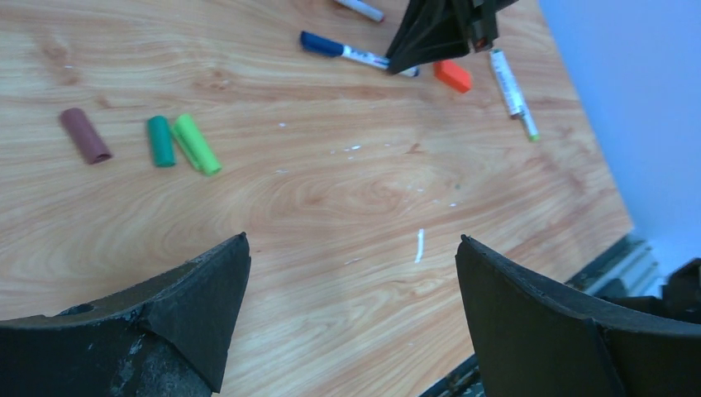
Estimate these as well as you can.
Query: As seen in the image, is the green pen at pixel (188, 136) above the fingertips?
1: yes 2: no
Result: 1
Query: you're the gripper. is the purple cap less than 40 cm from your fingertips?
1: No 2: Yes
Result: 2
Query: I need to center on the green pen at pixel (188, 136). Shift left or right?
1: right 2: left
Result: 2
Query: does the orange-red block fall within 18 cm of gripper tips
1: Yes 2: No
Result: 2
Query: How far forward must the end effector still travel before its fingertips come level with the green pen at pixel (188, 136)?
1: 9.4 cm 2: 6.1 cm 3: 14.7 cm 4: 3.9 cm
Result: 1
